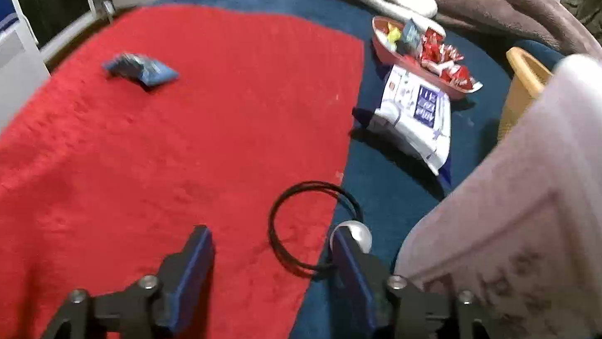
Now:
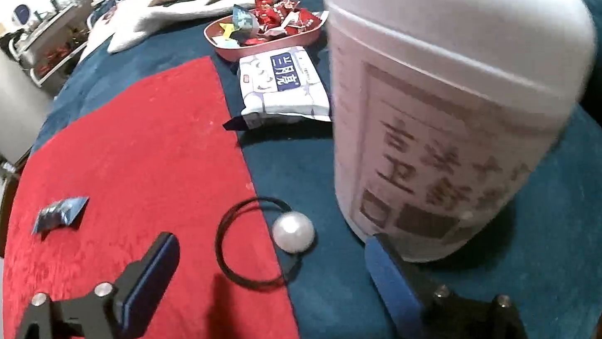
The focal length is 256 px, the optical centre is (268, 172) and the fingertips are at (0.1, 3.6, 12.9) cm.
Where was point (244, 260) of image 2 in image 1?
[292, 230]
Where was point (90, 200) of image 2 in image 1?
[180, 80]
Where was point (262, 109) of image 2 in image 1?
[394, 121]
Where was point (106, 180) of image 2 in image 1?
[207, 76]
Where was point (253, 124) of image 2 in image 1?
[374, 126]
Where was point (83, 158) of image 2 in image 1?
[196, 40]
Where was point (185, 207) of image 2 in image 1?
[268, 152]
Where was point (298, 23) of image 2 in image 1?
[454, 75]
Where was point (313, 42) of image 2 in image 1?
[455, 99]
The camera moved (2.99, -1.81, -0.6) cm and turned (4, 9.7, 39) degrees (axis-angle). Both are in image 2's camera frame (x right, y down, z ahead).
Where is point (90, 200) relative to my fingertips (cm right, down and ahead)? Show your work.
In image 1: (180, 80)
Lens distortion: too large to triangulate
Estimated depth ~ 20.9 cm
Right of the camera ~ -17.9 cm
Down from the camera ~ 2.8 cm
From the fingertips = (right, down, depth) - fingertips = (-17.9, 2.8, 20.9) - (0.1, 3.6, 12.9) = (-18.0, -0.8, 8.0) cm
If I closed now, would that point be between the fingertips? no
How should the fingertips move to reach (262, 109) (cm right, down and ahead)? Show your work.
In image 1: (394, 121)
Lens distortion: too large to triangulate
Estimated depth ~ 20.0 cm
Right of the camera ~ -0.6 cm
Down from the camera ~ -5.0 cm
From the fingertips = (right, down, depth) - fingertips = (-0.6, -5.0, 20.0) - (0.1, 3.6, 12.9) = (-0.7, -8.6, 7.1) cm
If I closed now, would that point be between the fingertips? no
